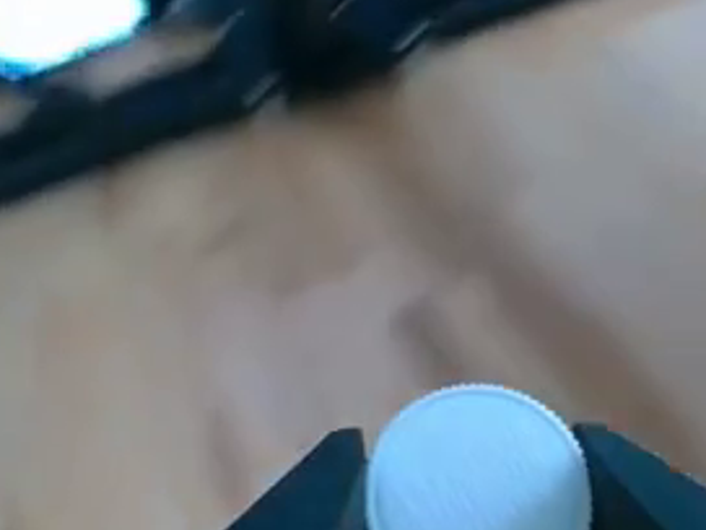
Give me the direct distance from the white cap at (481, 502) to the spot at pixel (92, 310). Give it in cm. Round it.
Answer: 41
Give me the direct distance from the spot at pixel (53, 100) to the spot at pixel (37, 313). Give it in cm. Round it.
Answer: 15
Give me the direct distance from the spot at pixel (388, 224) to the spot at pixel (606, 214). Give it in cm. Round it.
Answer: 12
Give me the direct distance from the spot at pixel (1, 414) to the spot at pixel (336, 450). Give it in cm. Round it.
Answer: 37
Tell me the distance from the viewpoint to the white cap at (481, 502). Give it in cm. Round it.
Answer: 9
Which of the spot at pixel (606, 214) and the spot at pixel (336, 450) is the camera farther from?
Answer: spot at pixel (606, 214)
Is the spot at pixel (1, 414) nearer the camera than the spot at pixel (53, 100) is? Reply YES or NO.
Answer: YES
